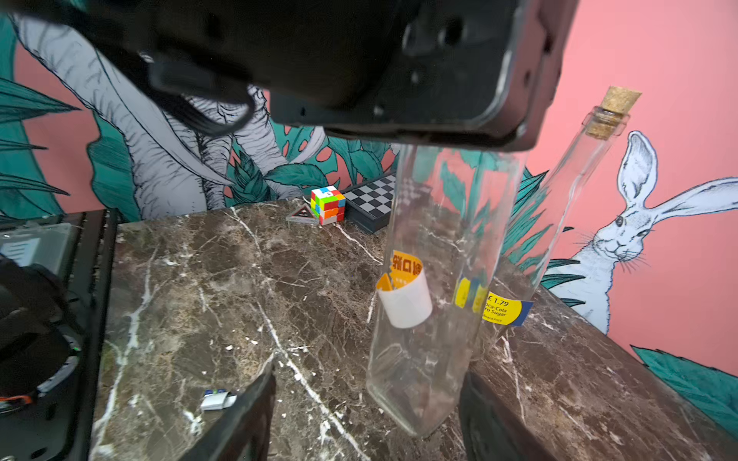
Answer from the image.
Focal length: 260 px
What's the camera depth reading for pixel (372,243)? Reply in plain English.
Close to 55cm.

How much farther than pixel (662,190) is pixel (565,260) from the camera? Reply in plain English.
Close to 13cm.

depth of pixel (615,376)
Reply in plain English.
Depth: 41cm.

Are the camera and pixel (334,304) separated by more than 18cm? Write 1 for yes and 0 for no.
1

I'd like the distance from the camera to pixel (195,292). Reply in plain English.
Somewhere near 39cm.

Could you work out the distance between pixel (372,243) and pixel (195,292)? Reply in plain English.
Close to 32cm.

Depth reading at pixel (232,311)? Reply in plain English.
The depth is 38cm.

